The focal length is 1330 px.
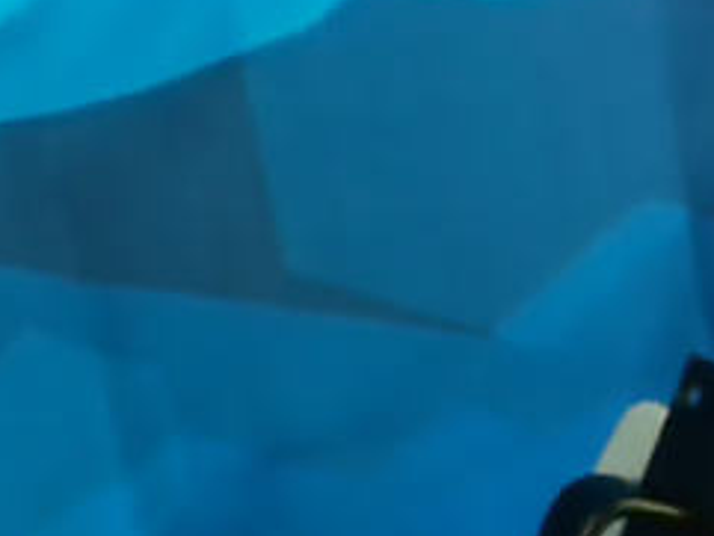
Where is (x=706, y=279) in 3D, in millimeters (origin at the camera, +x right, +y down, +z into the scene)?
(121, 4, 477)

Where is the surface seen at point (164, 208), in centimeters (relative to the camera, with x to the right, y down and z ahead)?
(-6.0, -1.9, 41.5)

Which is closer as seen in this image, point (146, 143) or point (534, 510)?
point (146, 143)

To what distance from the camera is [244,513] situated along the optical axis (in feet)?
1.458

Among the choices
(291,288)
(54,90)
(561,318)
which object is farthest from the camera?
(561,318)

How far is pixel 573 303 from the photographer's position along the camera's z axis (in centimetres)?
46.4

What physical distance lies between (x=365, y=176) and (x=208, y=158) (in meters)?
0.052

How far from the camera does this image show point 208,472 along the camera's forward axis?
0.438m

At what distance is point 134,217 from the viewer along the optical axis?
41.2cm

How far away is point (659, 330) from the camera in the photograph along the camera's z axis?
47.6 centimetres

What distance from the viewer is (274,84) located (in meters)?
0.417

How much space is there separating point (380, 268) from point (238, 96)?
0.074 meters

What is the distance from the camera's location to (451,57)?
1.421 ft

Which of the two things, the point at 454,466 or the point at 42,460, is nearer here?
the point at 42,460

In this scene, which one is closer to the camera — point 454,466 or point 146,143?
point 146,143

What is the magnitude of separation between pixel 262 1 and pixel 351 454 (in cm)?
15.3

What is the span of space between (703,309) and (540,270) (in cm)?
6.4

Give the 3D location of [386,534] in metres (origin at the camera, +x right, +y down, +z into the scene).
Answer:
(0.010, 0.092, 0.462)

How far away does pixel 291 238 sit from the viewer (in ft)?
1.408

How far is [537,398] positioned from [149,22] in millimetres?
185

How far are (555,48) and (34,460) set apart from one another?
21.4 cm

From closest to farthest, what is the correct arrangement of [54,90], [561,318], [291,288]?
1. [54,90]
2. [291,288]
3. [561,318]

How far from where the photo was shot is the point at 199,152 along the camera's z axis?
414 mm
